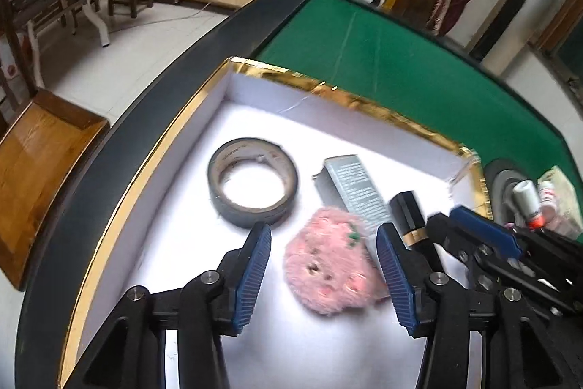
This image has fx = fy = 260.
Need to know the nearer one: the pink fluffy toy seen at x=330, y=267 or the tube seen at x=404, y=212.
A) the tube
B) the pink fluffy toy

B

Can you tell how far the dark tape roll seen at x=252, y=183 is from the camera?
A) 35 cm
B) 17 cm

B

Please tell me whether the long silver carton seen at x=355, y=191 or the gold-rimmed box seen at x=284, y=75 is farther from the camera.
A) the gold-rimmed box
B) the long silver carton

A

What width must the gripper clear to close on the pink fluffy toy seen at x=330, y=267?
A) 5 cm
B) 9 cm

A

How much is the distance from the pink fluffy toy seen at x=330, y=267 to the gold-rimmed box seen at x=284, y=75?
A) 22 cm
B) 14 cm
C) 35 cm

B

